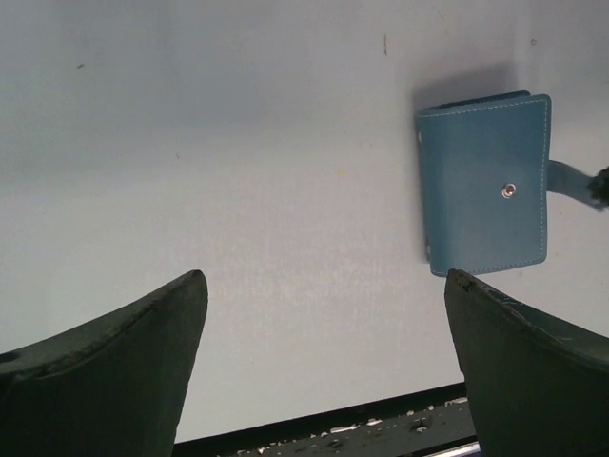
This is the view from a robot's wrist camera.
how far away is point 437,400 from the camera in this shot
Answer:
31.1 cm
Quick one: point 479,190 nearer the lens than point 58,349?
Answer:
No
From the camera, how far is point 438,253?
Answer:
25.4 cm
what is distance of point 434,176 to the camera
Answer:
23.8 cm
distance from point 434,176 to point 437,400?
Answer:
18.2 cm
